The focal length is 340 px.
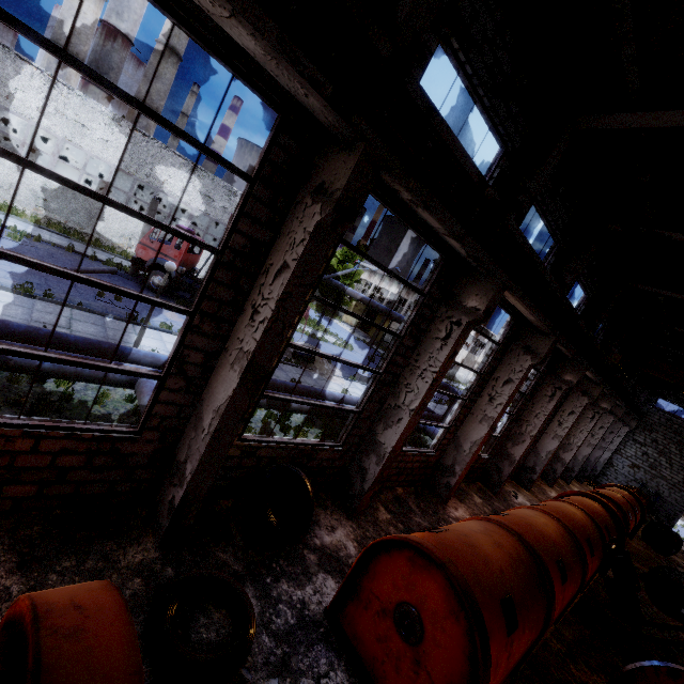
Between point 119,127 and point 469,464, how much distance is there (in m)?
27.0

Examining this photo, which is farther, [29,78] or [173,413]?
[29,78]

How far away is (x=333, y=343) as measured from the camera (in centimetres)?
3234

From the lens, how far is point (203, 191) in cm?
2538

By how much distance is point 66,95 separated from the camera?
19484 mm

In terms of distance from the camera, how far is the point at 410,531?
29.8ft

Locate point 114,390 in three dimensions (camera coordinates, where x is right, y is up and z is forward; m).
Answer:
(-6.03, -1.29, 9.08)

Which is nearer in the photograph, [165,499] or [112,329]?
[165,499]

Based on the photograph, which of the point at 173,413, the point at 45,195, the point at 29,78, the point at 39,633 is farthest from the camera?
the point at 45,195

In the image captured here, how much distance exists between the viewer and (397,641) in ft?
15.7

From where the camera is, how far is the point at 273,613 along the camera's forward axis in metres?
5.34

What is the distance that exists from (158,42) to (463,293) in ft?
149

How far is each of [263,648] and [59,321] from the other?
11.3 metres

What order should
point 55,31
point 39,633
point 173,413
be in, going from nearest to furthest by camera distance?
point 39,633 < point 173,413 < point 55,31

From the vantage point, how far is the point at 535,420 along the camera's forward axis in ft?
46.6

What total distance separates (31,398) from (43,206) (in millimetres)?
20092

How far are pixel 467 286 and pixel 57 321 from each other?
487 inches

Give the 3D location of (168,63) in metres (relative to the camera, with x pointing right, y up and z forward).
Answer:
(-18.03, 28.90, 35.50)

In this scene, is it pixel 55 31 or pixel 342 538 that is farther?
pixel 55 31

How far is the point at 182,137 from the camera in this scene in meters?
3.98

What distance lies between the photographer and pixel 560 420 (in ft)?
56.9

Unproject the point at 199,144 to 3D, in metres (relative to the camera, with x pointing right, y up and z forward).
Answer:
(-1.71, 2.37, 4.11)

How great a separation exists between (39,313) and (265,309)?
1040 centimetres
